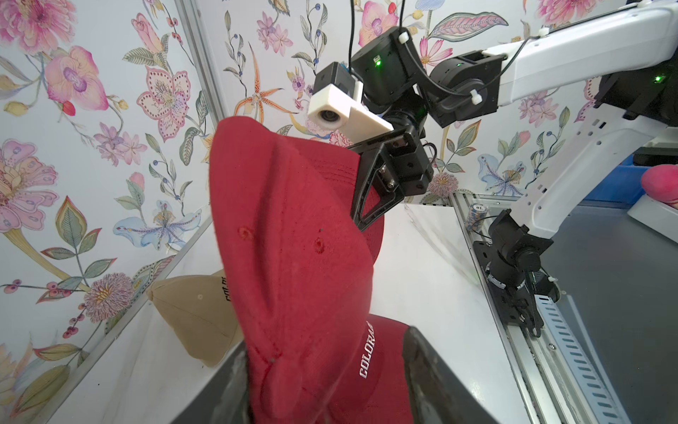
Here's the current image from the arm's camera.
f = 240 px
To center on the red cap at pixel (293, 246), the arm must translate left.
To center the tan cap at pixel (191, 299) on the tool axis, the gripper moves 23.6 cm left and 21.6 cm down.
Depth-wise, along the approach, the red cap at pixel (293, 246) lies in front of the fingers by 2.5 cm.
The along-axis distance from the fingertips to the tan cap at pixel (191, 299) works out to 22.2 cm.
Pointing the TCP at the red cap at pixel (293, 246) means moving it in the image up.
